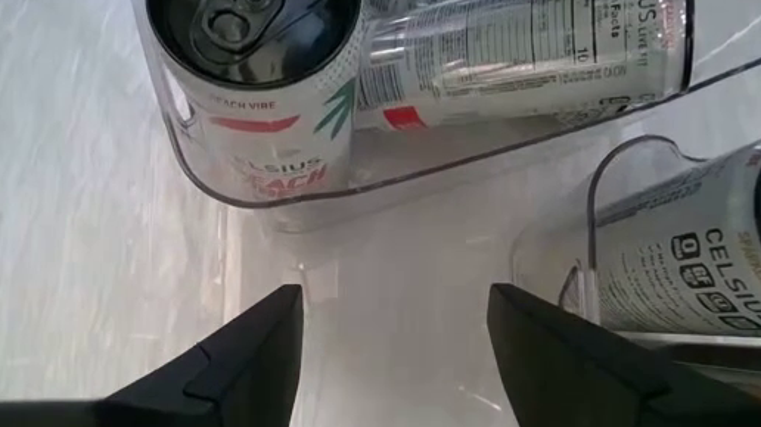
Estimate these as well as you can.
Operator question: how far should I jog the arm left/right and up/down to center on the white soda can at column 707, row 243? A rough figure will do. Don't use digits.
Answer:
right: eighty-five millimetres, up: five millimetres
